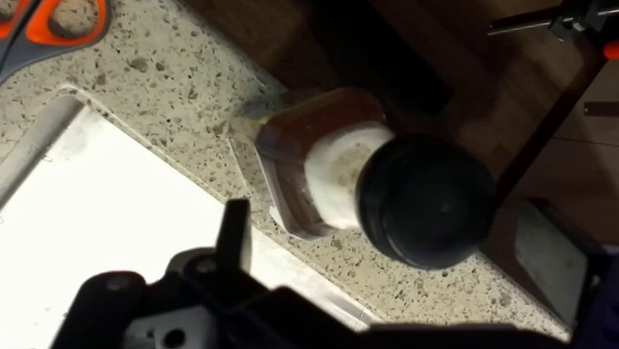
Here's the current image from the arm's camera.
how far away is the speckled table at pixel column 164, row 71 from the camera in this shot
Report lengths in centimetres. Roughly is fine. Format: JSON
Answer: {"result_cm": 32}
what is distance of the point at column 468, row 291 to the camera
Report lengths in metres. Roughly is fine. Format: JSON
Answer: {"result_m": 0.41}
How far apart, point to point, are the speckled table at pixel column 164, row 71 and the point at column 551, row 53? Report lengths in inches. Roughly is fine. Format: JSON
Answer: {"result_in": 53}
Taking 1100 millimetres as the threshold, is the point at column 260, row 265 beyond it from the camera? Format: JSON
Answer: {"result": false}
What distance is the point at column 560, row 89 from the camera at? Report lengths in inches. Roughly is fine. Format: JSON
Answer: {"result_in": 56}
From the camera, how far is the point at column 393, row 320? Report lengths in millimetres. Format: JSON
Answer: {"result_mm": 396}
